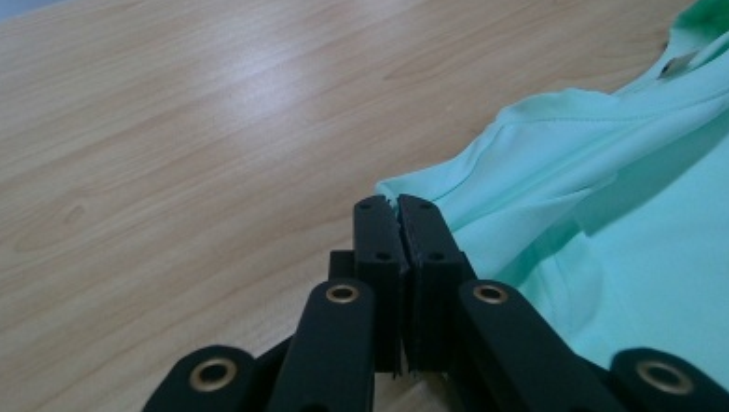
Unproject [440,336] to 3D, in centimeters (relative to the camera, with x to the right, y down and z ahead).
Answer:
(1.4, 2.5, 7.7)

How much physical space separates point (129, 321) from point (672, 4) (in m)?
0.320

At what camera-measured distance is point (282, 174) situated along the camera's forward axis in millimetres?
175

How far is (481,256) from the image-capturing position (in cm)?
11.1

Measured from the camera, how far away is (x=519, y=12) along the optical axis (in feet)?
0.791

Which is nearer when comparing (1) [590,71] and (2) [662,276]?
(2) [662,276]

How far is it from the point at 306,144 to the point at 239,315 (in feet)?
0.270

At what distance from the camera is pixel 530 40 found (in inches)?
8.81

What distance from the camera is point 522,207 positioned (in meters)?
0.114

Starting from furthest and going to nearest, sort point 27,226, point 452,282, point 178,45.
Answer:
point 178,45 → point 27,226 → point 452,282

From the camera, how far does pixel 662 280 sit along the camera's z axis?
12.4 centimetres

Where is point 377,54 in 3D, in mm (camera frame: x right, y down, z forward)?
(7, -83, 222)

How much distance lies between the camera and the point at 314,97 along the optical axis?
0.203 metres

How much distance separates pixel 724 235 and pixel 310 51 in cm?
20.1

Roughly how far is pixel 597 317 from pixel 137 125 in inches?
8.24

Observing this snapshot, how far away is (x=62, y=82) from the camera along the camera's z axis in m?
0.221

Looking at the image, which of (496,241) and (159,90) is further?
(159,90)

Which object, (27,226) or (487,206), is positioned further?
(27,226)

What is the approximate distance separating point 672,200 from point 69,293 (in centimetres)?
22.5

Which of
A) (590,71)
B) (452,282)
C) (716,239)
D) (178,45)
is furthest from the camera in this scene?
(178,45)

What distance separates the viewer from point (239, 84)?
0.698ft

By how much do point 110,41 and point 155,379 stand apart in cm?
21.3

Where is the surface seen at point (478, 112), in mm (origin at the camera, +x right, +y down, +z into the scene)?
(54, -44, 192)
